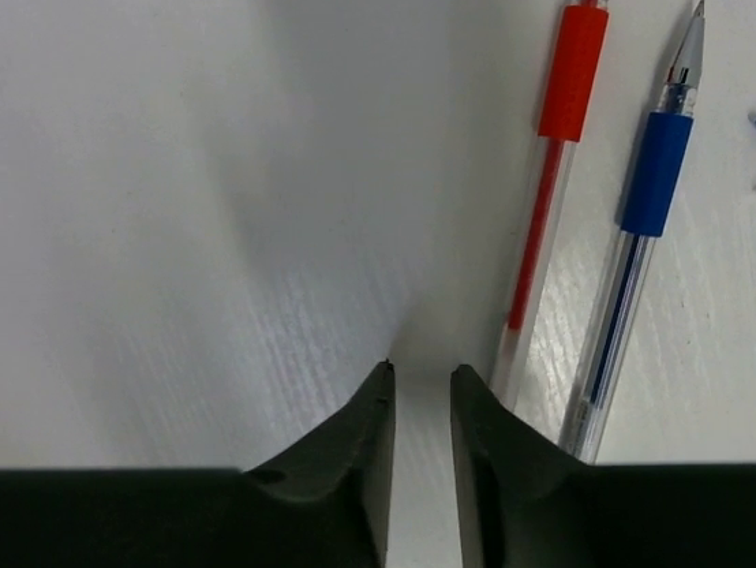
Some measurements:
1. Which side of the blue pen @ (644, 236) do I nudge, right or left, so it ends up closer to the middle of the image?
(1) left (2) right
2
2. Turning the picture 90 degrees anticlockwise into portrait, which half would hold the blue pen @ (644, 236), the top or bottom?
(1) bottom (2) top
2
